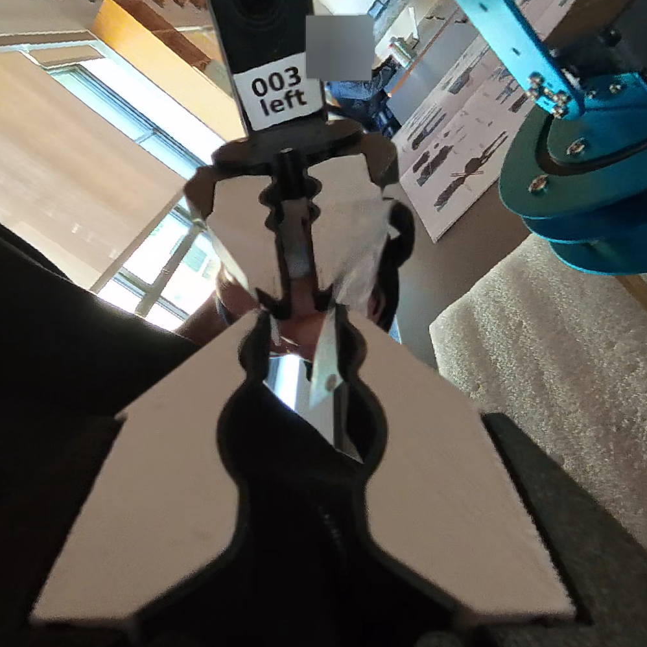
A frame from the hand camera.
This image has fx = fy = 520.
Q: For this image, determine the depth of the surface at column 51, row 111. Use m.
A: 3.216 metres.
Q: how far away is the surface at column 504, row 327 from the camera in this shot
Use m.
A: 0.271 metres.
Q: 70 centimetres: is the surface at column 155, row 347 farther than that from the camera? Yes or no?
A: No.
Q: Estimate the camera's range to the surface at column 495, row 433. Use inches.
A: 3.5 inches.
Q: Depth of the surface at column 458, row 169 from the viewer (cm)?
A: 48.2 centimetres.
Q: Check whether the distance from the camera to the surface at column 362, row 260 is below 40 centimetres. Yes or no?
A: Yes.
